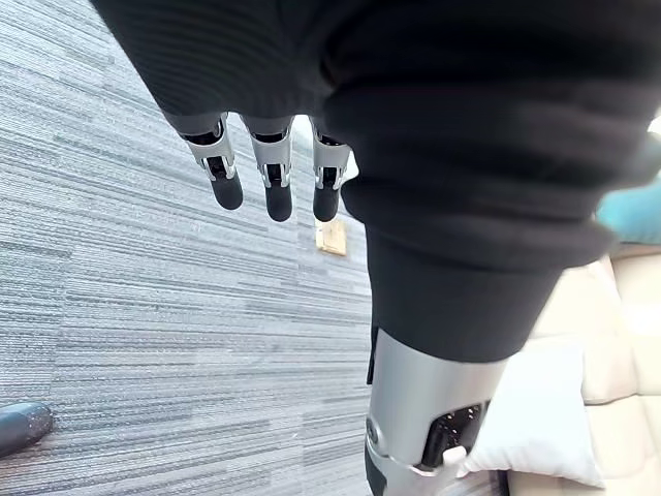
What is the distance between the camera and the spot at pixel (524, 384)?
The depth at the spot at pixel (524, 384) is 100.3 centimetres.

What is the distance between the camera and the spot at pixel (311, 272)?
The depth at the spot at pixel (311, 272) is 73.9 centimetres.

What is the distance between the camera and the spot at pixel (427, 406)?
The depth at the spot at pixel (427, 406) is 6.7 centimetres.

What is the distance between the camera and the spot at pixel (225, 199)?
The depth at the spot at pixel (225, 199) is 17.2 centimetres.

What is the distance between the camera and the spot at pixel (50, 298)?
The depth at the spot at pixel (50, 298) is 45.4 centimetres.

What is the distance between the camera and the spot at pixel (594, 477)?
The depth at the spot at pixel (594, 477) is 90.7 centimetres.

